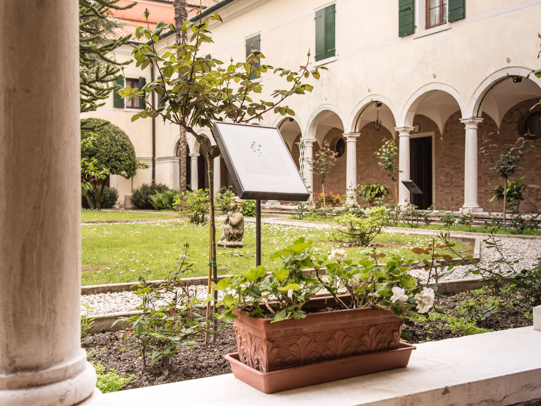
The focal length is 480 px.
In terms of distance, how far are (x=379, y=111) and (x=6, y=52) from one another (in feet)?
50.7

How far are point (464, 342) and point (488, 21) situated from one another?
1056 cm

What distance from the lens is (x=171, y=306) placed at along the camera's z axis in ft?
9.28

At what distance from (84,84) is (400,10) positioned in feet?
29.4

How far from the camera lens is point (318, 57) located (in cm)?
1513

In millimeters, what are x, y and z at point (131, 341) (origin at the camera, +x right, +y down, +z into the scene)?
(-914, 908, 3151)

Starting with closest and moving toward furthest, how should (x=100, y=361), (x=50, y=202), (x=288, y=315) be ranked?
1. (x=50, y=202)
2. (x=288, y=315)
3. (x=100, y=361)

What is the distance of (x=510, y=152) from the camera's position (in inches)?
381

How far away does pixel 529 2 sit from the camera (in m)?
10.2

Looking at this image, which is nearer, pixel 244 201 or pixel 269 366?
pixel 269 366

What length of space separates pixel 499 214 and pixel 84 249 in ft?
29.6

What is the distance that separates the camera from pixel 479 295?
444cm

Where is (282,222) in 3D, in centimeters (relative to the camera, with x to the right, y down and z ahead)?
(32, 52, 1268)

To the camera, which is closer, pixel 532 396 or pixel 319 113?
pixel 532 396

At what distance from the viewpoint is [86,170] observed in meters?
7.10

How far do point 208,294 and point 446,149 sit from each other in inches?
576

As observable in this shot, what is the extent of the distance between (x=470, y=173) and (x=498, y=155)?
10.2 feet

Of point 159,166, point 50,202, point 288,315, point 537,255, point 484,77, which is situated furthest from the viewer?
point 159,166

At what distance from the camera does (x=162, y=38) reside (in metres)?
20.8

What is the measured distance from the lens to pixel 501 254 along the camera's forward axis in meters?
3.49

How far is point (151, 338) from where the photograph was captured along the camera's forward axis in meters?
2.77

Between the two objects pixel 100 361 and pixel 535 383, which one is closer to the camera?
pixel 535 383

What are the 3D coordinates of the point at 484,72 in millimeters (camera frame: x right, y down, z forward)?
(5004, -3034, 11087)
